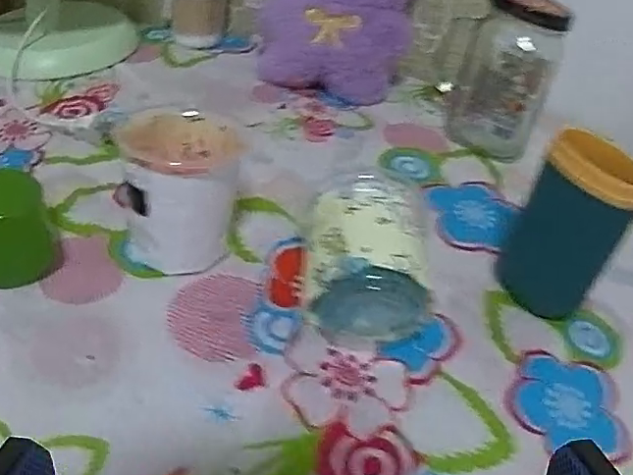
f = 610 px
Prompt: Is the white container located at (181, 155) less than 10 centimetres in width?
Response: yes

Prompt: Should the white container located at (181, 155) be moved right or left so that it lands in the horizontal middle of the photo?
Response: right

